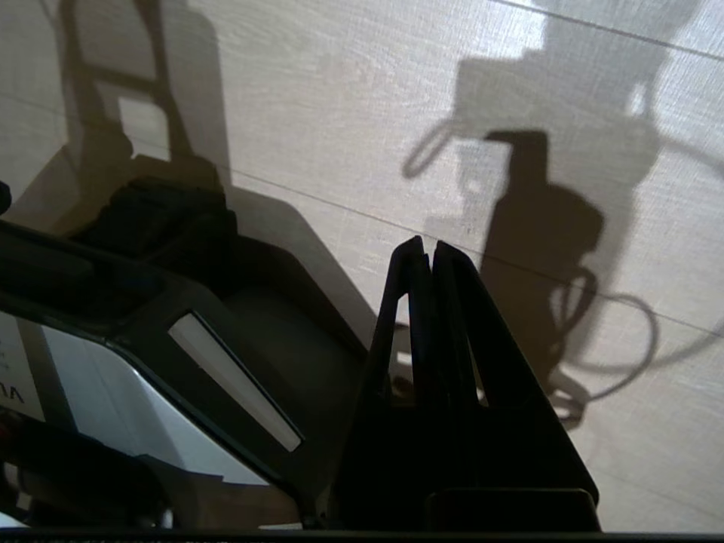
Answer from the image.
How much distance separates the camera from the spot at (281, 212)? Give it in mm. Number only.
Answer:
487
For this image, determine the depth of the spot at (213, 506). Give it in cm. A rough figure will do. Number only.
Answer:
31
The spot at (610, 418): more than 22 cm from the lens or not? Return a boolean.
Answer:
true
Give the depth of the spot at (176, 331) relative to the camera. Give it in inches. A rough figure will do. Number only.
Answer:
12
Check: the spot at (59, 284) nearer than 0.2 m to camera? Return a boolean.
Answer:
false
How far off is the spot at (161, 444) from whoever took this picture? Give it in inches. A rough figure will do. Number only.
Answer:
11
